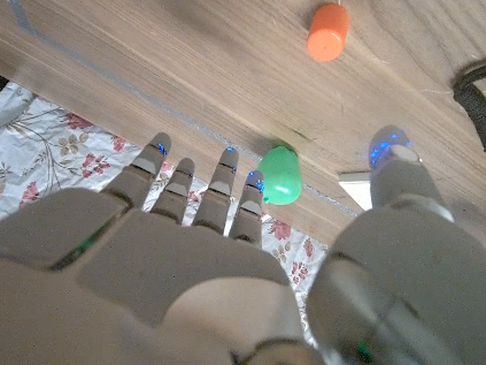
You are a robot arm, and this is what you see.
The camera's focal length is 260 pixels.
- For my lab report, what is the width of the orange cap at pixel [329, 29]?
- The width across the orange cap at pixel [329, 29] works out to 24 mm.
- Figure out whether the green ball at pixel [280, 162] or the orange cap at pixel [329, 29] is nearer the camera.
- Between the orange cap at pixel [329, 29] and the green ball at pixel [280, 162], the one closer to the camera is the orange cap.
